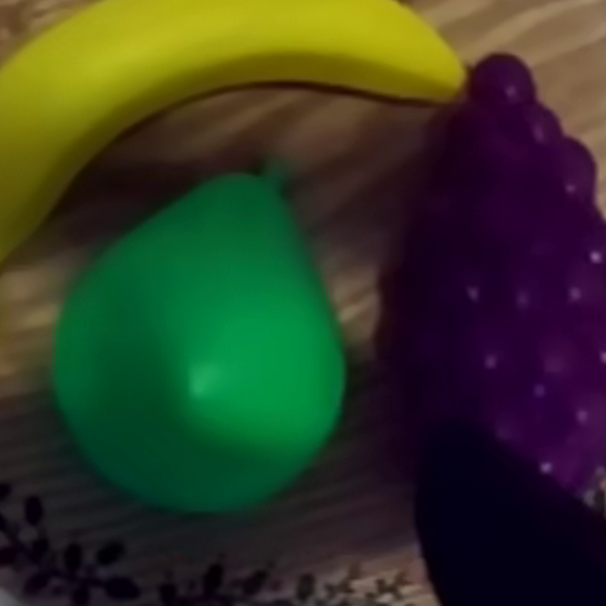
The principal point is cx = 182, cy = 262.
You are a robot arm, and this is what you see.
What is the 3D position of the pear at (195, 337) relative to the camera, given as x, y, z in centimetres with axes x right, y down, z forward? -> (0.2, 1.4, 16.5)
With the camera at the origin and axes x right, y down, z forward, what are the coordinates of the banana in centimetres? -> (0.4, -5.4, 19.7)
